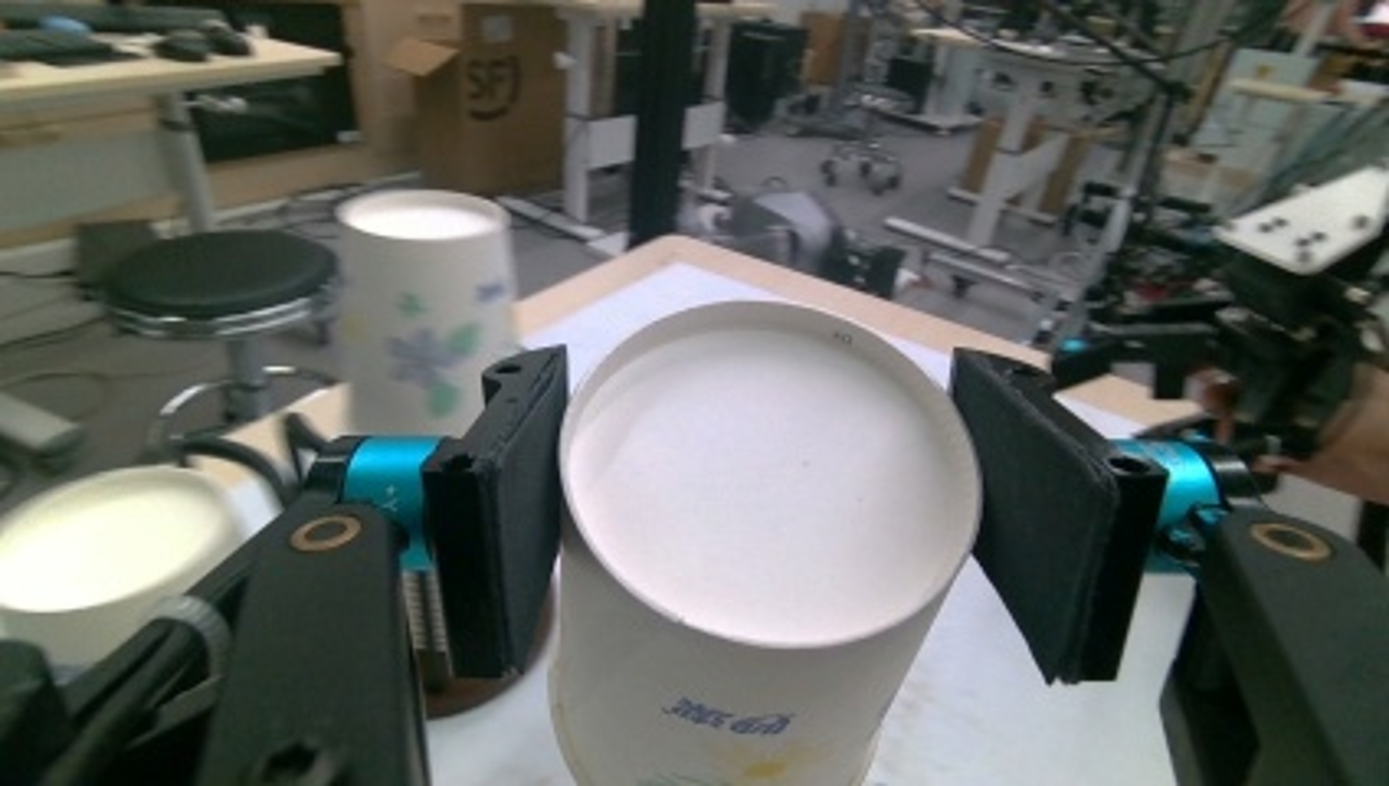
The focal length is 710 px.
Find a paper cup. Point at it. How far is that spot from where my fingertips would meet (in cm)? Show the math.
Where the fingertips would meet: at (755, 439), depth ~ 11.4 cm
Paper cup: at (427, 237), depth ~ 22.5 cm
Ahead = object depth - fingertip depth = 22.5 - 11.4 = 11.1 cm
Right of the fingertips ~ -9.4 cm
Down from the fingertips ~ -5.7 cm
Total distance = sqrt(ahead**2 + right**2 + down**2) = sqrt(11.1**2 + (-9.4)**2 + (-5.7)**2) = 15.6 cm
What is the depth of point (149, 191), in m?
1.599
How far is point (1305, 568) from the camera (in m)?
0.062
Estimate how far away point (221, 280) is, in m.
1.035
